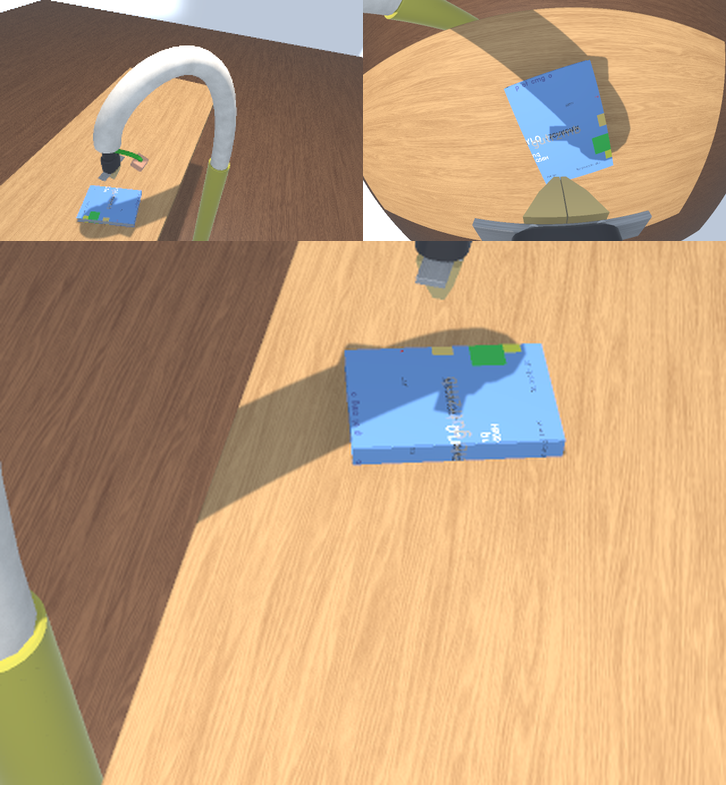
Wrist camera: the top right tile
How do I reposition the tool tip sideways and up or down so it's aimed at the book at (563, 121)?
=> right 1.5 cm, up 0.3 cm
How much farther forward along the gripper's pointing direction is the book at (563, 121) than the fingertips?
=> roughly 12.6 cm
